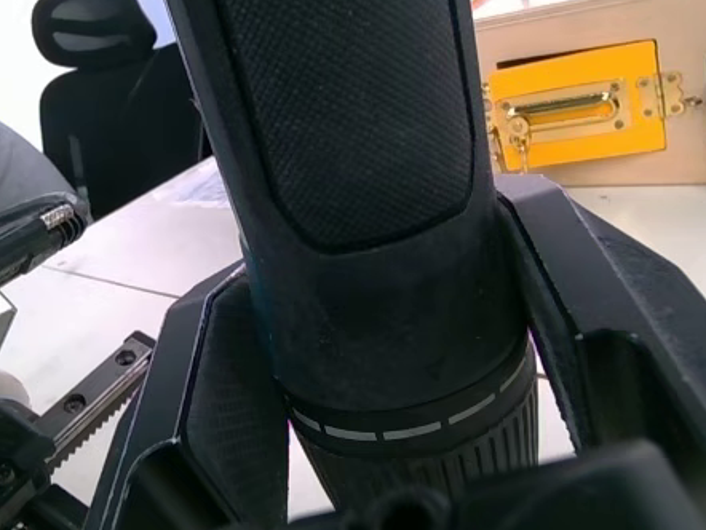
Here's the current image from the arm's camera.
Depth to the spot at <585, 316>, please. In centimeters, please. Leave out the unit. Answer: 6.0
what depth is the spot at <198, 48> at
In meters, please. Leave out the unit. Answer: 0.060
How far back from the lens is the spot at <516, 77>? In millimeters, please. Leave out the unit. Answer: 430
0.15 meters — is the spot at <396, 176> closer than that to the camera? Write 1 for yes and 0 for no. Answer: 1
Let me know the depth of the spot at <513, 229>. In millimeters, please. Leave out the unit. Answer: 74
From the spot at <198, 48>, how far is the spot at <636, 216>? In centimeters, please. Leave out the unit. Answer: 41.0
